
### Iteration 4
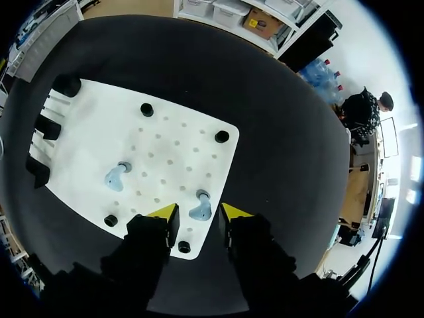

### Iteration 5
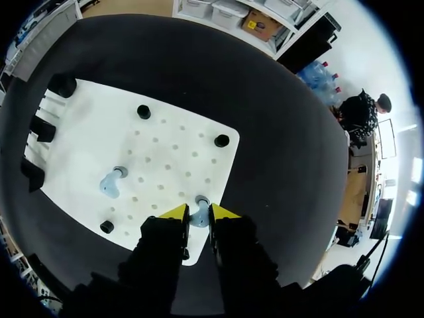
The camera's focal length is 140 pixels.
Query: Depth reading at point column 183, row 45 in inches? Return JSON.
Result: {"answer_in": 6.0}
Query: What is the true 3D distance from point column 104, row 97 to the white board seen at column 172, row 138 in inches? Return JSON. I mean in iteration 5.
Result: {"answer_in": 3.7}
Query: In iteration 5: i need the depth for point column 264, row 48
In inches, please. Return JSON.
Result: {"answer_in": 39.6}
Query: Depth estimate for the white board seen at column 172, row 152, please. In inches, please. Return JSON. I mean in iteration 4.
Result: {"answer_in": 5.3}
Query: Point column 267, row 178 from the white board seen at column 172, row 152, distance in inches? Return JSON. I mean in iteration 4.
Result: {"answer_in": 4.5}
